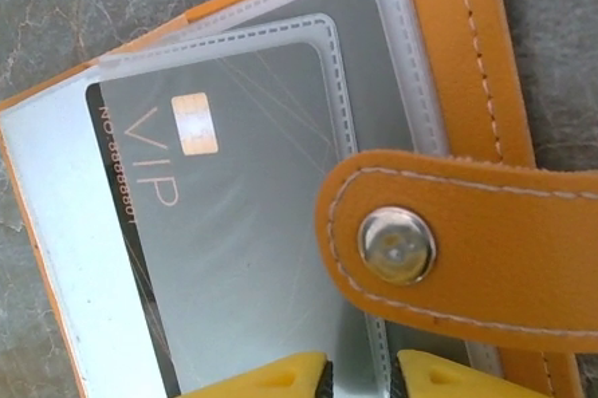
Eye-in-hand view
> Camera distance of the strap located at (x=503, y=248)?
It's 6.2cm away.
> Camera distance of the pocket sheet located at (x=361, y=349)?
It's 9.1cm away.
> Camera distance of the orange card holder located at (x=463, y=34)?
It's 7.0cm away.
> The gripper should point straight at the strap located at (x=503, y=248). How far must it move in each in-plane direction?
The move is 1.7cm to the right and 3.8cm up.
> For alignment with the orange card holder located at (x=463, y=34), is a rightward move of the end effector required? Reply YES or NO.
YES
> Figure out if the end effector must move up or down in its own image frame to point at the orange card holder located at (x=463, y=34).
The answer is up.
